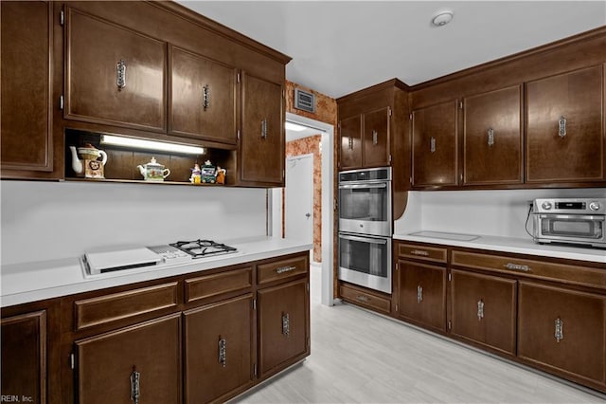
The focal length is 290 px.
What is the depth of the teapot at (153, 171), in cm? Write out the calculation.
Opposite edges: (143, 179), (165, 166)
True size ≈ 17.3 cm
Apparent size = √((165 − 143)² + (179 − 166)²) = 26 px
Depth = focal length × true size / apparent size = 290 × 17.3 / 26 = 193.0 cm
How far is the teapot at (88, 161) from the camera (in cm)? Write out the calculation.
Opposite edges: (71, 159), (107, 159)
True size ≈ 21.2 cm
Apparent size = 107 − 71 = 36 px
Depth = focal length × true size / apparent size = 290 × 21.2 / 36 = 170.8 cm
